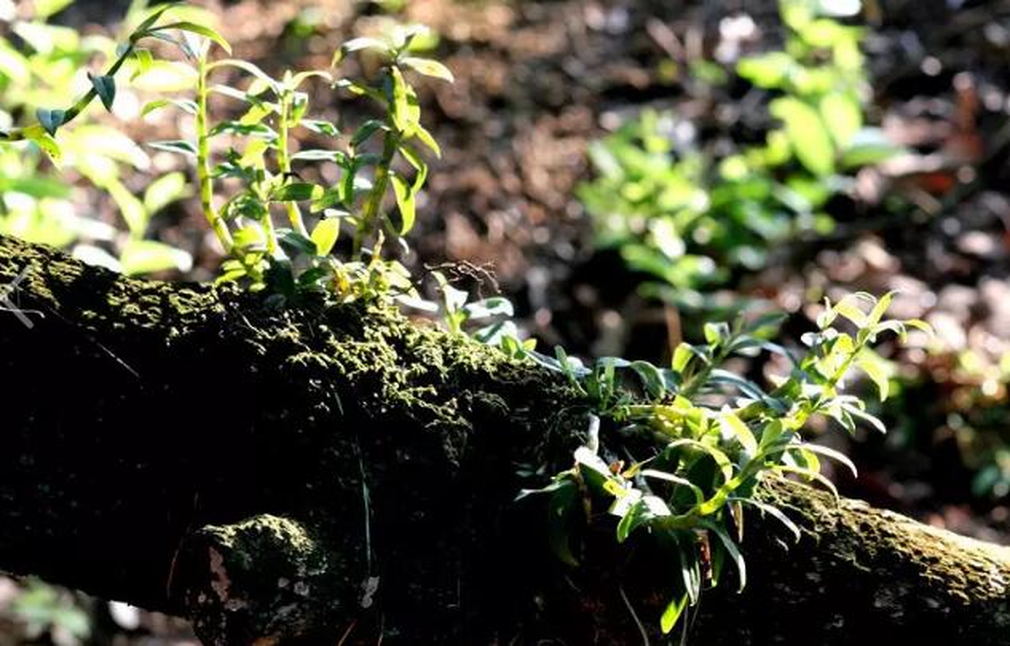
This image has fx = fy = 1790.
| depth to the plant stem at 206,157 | 45.7 inches. |
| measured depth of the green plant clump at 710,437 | 43.9 inches. |
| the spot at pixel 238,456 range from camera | 41.1 inches. |
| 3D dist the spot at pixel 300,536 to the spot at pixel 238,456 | 2.6 inches. |
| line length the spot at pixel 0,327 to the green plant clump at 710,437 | 17.0 inches. |
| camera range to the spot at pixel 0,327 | 39.8 inches. |
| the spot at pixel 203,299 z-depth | 42.4 inches. |
